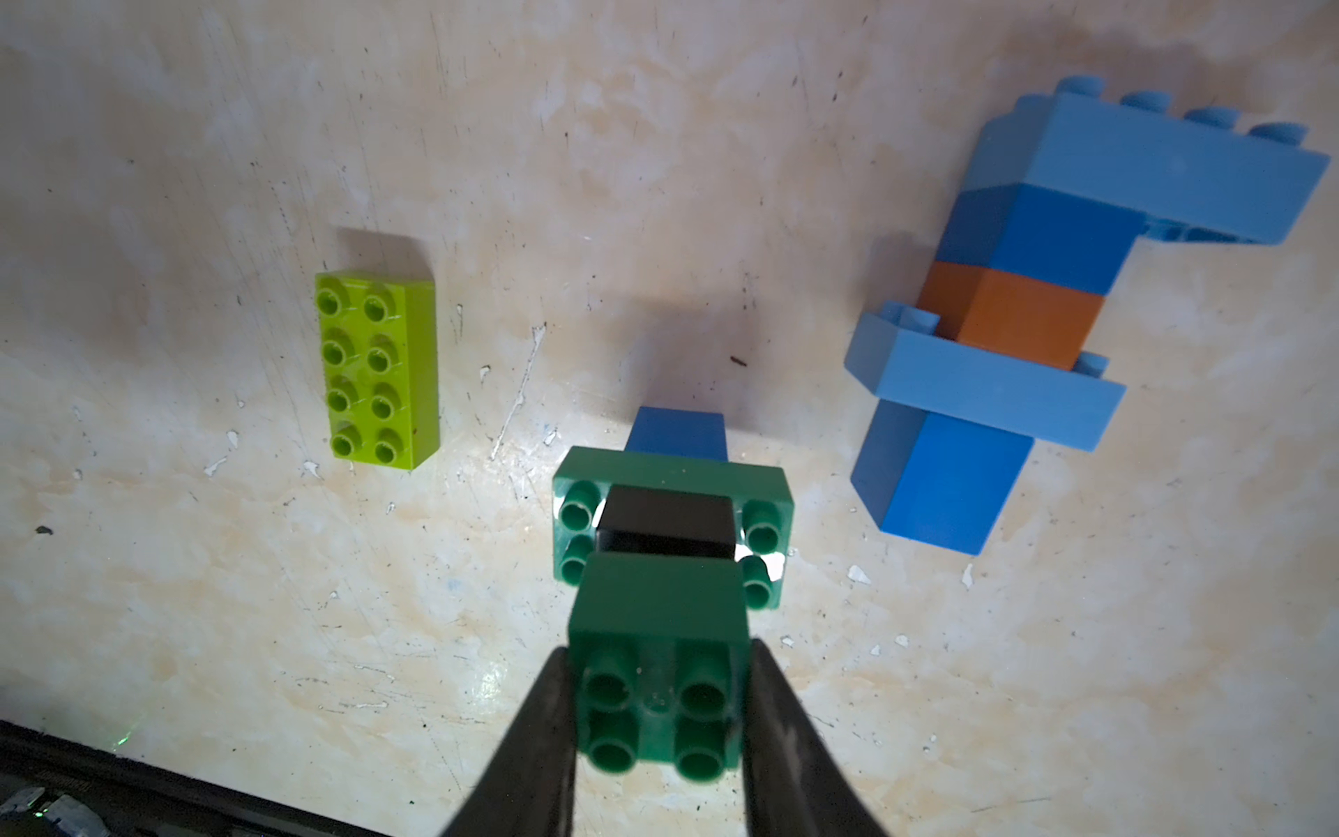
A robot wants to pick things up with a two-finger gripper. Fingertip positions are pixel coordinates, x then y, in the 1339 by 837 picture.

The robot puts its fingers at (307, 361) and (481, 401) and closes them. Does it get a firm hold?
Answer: Yes

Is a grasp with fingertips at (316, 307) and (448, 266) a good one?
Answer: Yes

